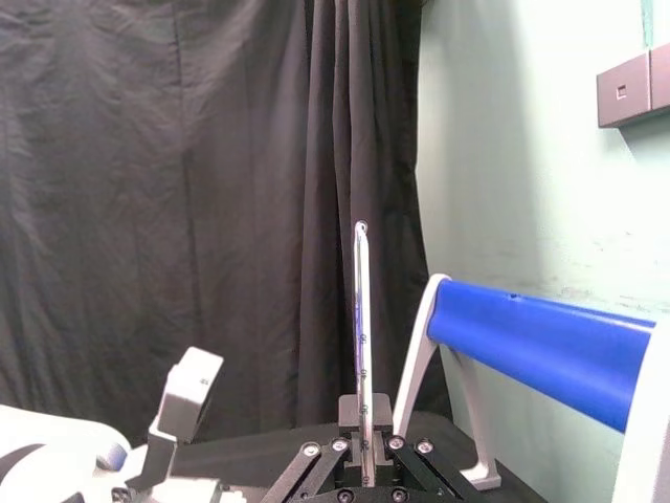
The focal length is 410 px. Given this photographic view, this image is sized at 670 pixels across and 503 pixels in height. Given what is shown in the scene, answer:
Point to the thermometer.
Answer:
(361, 334)

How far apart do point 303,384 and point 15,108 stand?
3.965 feet

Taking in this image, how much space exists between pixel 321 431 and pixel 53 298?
1.011 m

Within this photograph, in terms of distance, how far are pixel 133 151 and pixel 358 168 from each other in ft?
2.356

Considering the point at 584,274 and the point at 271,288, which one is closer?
the point at 584,274

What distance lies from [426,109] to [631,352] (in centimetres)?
115.6

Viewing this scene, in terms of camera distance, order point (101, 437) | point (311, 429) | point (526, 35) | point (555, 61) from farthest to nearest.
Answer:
point (526, 35)
point (555, 61)
point (311, 429)
point (101, 437)

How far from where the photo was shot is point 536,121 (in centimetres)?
83.7

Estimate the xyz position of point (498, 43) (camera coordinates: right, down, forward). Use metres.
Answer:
(0.363, -0.488, 0.930)

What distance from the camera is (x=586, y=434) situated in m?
0.772

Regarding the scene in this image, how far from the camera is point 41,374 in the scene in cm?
123.9

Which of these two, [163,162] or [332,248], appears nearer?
[332,248]

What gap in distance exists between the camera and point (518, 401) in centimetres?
95.6

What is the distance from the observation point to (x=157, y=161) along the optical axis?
1195 mm

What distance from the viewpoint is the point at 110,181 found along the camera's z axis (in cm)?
121.3

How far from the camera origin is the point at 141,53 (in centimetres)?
119.2

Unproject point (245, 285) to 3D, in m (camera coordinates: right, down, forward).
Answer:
(-0.266, 0.078, 1.175)

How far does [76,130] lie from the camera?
4.009 feet
